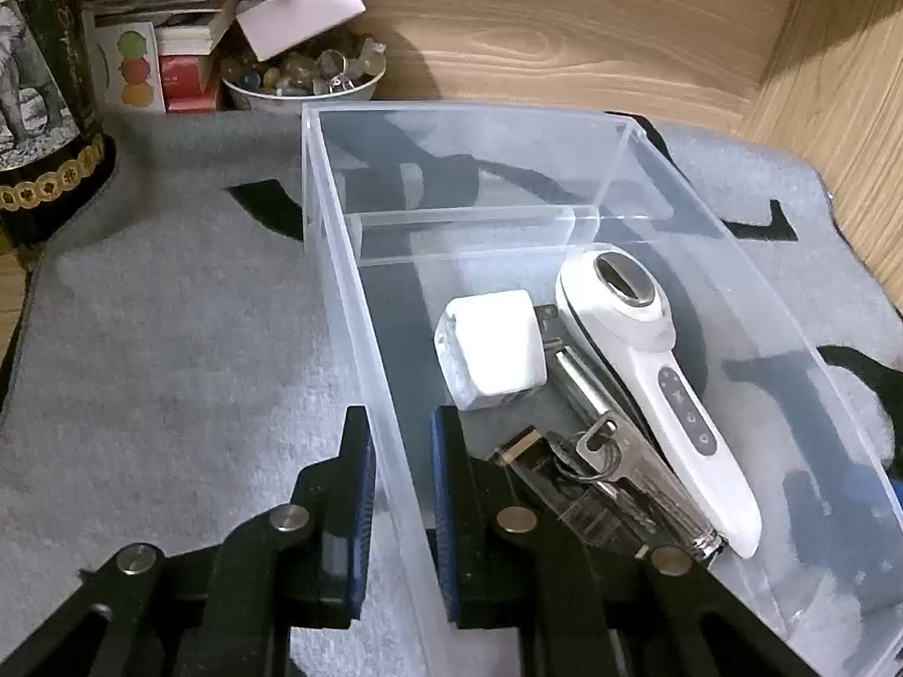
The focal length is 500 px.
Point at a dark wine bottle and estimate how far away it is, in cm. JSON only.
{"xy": [14, 38], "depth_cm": 12.8}
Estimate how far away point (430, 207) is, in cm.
23.2
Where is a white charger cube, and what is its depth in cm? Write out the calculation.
Location: (491, 348)
Endpoints: (481, 295), (498, 402)
Size in pixels = √((498 - 481)² + (402 - 295)²) = 108 px
True size ≈ 3.7 cm
Depth = focal length · true size / size in pixels = 500 · 3.7 / 108 = 17.1 cm
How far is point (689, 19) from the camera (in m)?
0.352
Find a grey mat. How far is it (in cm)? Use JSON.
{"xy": [161, 340], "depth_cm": 19.2}
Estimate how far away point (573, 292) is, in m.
0.199
